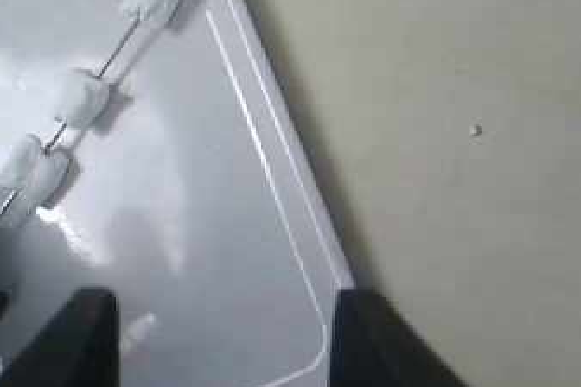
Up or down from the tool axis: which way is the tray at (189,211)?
down
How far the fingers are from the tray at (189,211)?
about 23.2cm
